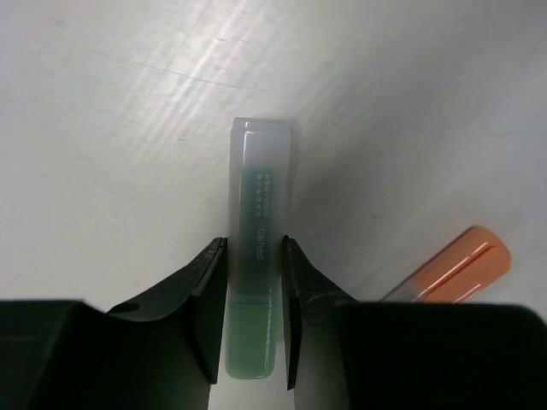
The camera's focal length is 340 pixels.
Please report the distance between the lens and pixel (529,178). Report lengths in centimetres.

15.4 cm

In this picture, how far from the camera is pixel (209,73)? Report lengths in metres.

0.139 m

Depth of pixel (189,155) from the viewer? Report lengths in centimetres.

14.9 cm

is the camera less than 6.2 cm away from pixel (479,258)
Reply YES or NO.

NO

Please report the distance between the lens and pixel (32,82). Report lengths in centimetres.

13.9 cm

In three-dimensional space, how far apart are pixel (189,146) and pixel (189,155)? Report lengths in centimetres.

0.4 cm

